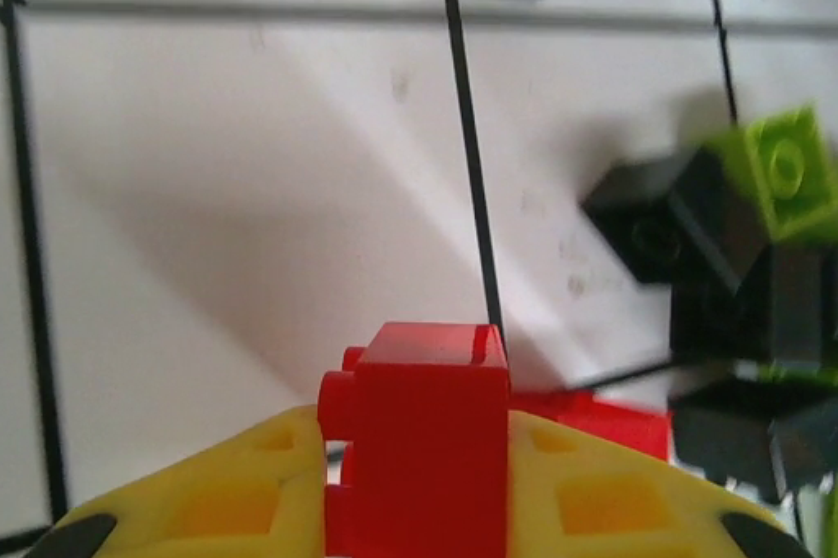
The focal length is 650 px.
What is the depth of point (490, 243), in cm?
16.4
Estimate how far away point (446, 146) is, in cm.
16.1
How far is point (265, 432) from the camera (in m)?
0.08
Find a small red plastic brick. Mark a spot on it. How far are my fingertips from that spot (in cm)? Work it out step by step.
Where the fingertips would meet: pixel (402, 445), depth ≈ 9.4 cm
Small red plastic brick: pixel (419, 403), depth ≈ 7.6 cm
Forward = object depth − fingertip depth = 7.6 − 9.4 = -1.8 cm
Right of the fingertips ≈ 0.2 cm
Down from the fingertips ≈ -1.2 cm
Total distance = √(forward² + right² + down²) = √((-1.8)² + 0.2² + (-1.2)²) = 2.2 cm
